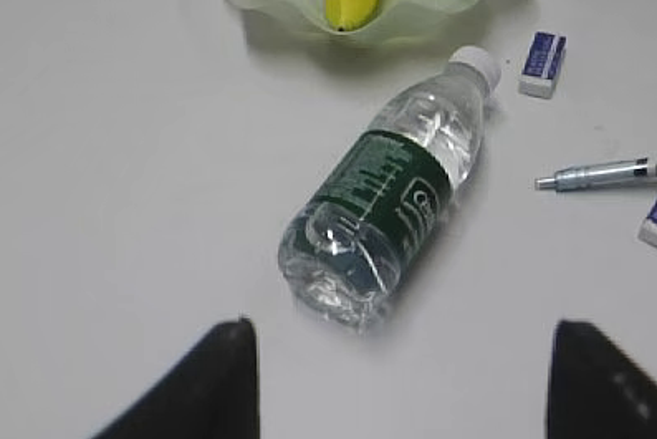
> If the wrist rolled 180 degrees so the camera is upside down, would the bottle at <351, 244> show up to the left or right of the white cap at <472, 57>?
right
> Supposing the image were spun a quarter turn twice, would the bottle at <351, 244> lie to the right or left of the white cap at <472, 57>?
right
